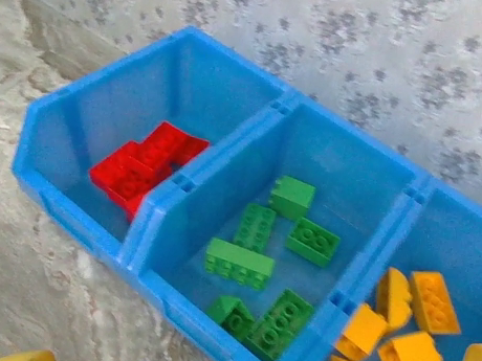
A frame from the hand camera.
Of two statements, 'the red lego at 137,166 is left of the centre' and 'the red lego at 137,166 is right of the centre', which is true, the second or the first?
The first
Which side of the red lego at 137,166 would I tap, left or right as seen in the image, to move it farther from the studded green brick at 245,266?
Right
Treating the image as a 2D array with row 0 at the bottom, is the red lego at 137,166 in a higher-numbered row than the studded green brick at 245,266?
Yes
